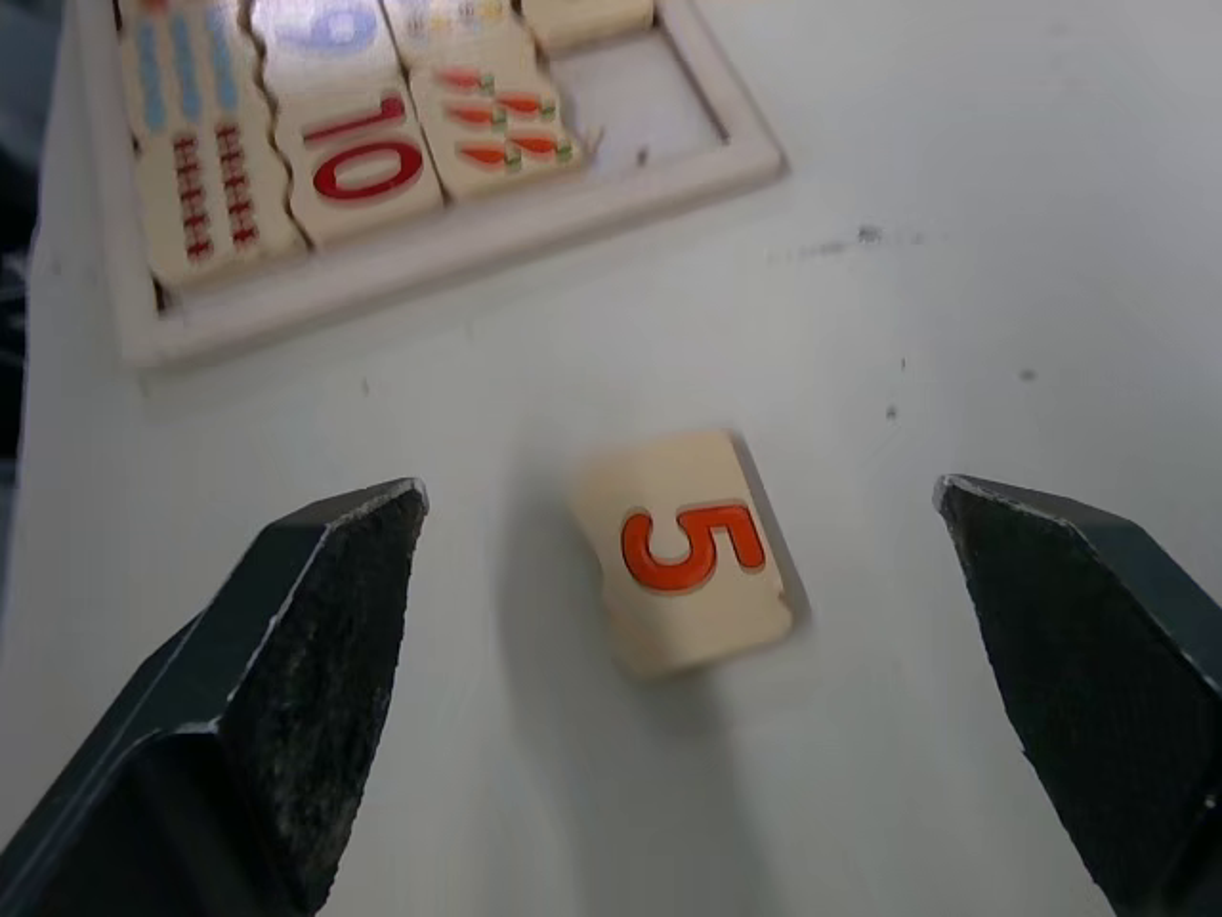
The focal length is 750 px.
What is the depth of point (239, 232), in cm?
13.8
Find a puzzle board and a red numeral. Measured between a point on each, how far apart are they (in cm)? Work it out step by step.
Puzzle board: at (659, 119), depth ≈ 15.1 cm
Red numeral: at (684, 574), depth ≈ 11.4 cm
Difference in the image plane ≈ 8.7 cm
Depth difference = 15.1 - 11.4 = 3.7 cm
Distance = sqrt(difference in the image plane^2 + depth difference^2) = sqrt(8.7^2 + 3.7^2) = 9.5 cm
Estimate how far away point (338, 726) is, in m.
0.072
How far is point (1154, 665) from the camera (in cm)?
6.3
